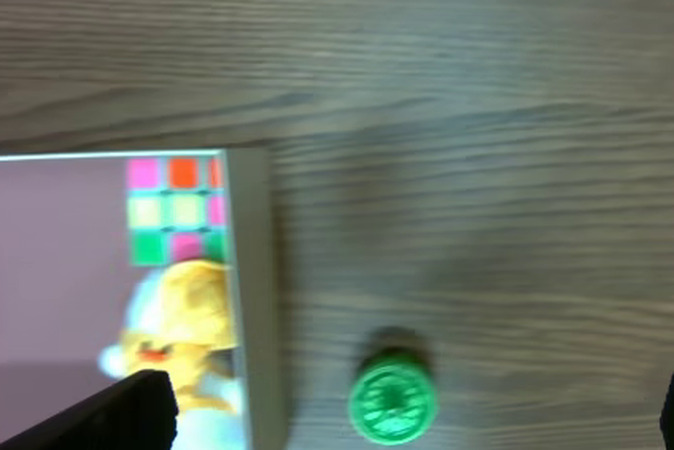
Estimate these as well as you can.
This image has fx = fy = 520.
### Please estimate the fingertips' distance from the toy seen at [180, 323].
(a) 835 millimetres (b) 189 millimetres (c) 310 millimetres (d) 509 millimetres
b

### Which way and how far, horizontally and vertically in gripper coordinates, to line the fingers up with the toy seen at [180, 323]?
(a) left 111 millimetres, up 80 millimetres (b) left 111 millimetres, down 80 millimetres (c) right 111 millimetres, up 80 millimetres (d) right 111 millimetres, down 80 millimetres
b

